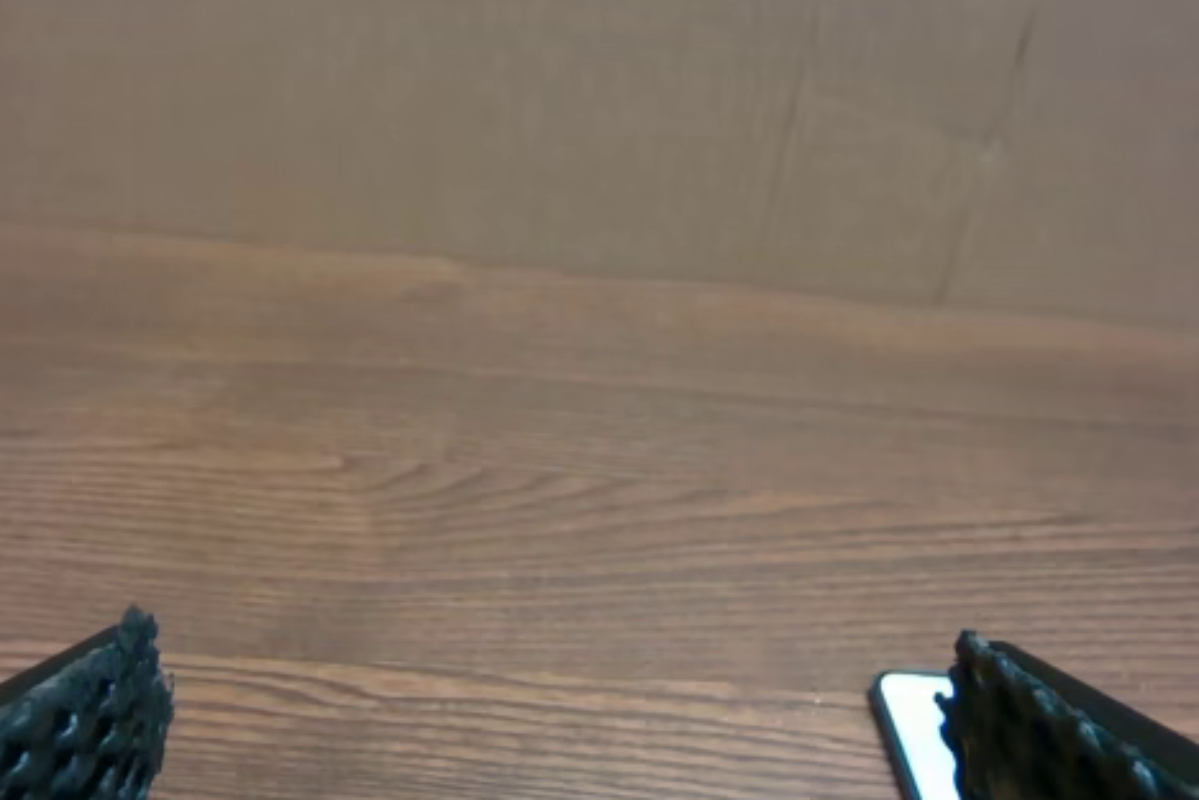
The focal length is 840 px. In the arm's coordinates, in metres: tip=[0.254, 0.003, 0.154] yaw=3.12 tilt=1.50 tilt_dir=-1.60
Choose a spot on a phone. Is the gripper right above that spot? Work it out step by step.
Phone: at (908, 688)
Where the gripper would land: below the image
Gap right in the image ≈ 0.146 m
Gap up in the image ≈ 0.142 m
Image right, in the arm's axes = (cos(yaw), sin(yaw)) = (cos(3.12), sin(3.12)) = (-1.000, 0.022)
Image up, in the arm's axes = (-sin(yaw), cos(yaw)) = (-0.022, -1.000)
Move = gap right × image right + gap up × image up = 0.146 × (-1.000, 0.022) + 0.142 × (-0.022, -1.000) = (-0.149, -0.139) m
Goal = tip + move = (0.254, 0.003) + (-0.149, -0.139) = (0.105, -0.136) m
Distance to move = √((-0.149)² + (-0.139)²) = 0.204 m
Lined up (within 0.02 m)? 0.204 ≥ 0.02, so no
